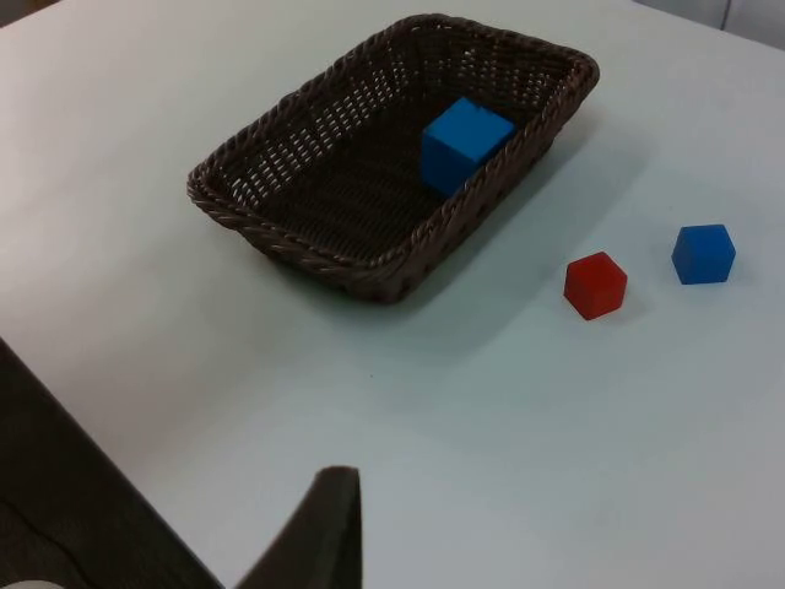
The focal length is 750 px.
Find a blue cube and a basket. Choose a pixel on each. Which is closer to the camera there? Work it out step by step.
Blue cube: pixel (465, 144), depth ≈ 53.5 cm
Basket: pixel (308, 252), depth ≈ 47.1 cm
Compare the depths: 47.1 < 53.5
Closer to the camera: basket
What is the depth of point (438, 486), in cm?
42.8
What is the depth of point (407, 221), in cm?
56.3
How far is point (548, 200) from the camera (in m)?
0.584
